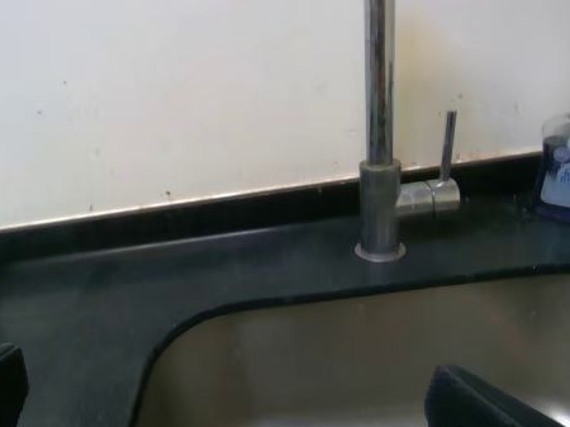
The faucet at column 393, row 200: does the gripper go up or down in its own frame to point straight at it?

down

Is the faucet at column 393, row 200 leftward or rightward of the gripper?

right

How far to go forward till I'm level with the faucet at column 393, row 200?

28.8 cm

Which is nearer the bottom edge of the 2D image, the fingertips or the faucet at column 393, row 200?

the fingertips

